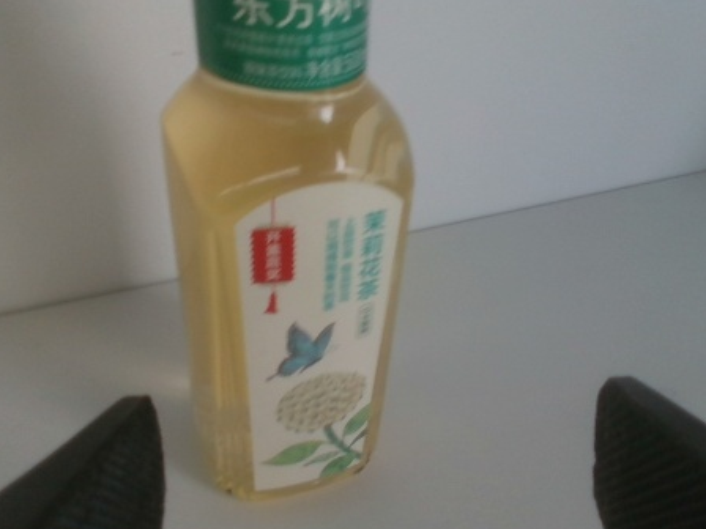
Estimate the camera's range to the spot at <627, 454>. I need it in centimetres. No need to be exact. 10 centimetres
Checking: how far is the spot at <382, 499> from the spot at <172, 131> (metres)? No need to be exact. 0.15 metres
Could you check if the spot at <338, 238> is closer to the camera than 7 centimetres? no
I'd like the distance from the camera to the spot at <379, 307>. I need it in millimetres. 205 millimetres
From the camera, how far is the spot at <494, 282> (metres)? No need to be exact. 0.36 metres
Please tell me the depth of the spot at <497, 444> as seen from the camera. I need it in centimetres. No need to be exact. 28 centimetres
